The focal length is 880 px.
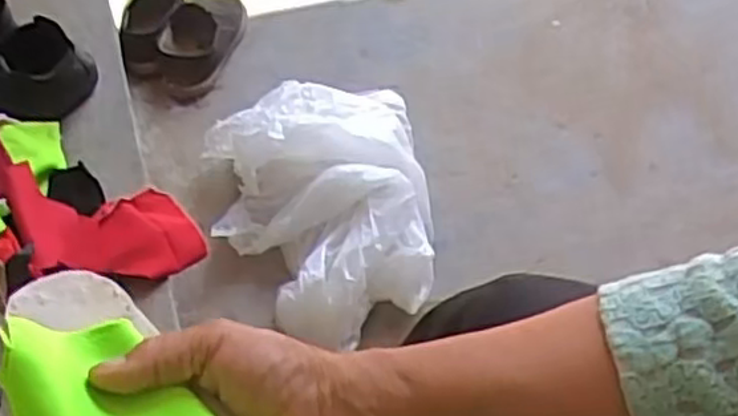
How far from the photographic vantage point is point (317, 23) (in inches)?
54.75

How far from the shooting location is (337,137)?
104.9 centimetres

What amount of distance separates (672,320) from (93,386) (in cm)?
24.1

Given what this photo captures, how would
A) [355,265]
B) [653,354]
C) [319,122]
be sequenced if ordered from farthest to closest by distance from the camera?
[319,122]
[355,265]
[653,354]

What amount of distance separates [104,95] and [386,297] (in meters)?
0.439

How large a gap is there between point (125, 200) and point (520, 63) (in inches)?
25.92

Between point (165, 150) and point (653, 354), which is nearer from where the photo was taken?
point (653, 354)

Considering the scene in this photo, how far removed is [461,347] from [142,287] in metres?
0.560

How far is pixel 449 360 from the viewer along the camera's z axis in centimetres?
38.8

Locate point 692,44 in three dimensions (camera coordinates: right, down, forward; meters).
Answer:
(0.493, -0.250, 1.395)

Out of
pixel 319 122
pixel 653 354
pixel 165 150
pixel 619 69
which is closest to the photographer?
pixel 653 354

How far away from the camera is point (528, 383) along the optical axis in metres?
0.373

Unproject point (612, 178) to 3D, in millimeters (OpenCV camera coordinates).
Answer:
(319, -38, 1187)

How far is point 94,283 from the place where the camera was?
1.335 feet

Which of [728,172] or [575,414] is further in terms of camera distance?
[728,172]

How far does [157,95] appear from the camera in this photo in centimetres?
125.7

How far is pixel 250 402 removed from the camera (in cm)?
37.2

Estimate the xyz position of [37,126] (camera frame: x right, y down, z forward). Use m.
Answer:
(-0.382, -0.094, 0.988)

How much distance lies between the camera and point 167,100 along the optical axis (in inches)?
49.30

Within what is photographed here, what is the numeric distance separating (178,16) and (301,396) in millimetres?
1033

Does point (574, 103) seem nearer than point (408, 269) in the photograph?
No

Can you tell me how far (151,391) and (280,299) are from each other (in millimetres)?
573

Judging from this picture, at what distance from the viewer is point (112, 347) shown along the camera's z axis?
0.377m
